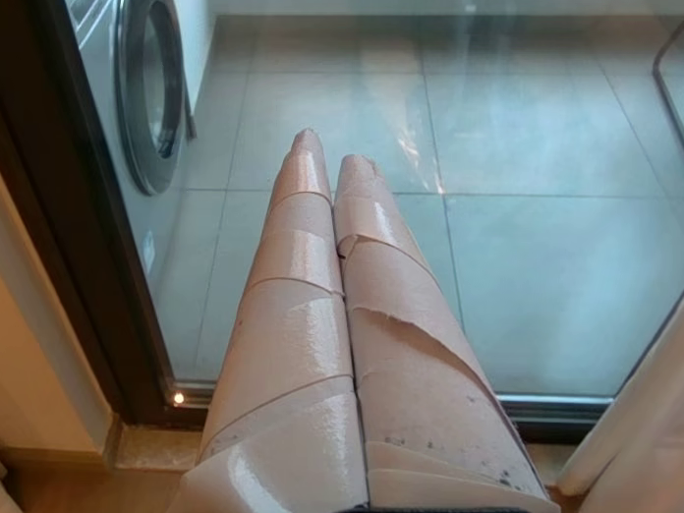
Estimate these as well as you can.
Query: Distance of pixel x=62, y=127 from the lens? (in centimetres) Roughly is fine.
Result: around 68 cm
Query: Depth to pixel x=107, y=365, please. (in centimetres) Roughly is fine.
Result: around 107 cm
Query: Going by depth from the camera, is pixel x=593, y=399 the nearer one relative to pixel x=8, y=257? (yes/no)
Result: no
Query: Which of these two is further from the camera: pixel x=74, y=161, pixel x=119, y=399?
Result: pixel x=119, y=399
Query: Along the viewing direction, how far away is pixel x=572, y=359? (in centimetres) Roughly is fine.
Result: around 117 cm
